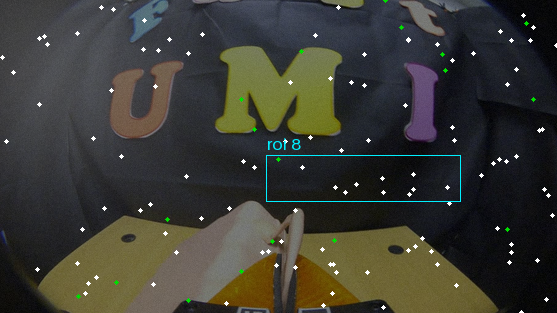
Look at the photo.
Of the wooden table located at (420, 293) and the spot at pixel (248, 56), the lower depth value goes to the wooden table located at (420, 293).
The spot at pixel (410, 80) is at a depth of 18.2 in.
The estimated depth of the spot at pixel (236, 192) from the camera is 20.2 in.
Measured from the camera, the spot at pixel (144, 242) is 16.0 in away.
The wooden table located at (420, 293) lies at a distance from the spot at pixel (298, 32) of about 31.7 in.
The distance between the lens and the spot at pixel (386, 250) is 16.2 in.
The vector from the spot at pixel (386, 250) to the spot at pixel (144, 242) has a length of 26.7 in.
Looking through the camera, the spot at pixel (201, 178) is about 20.0 in away.
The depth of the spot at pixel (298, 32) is 18.0 in.
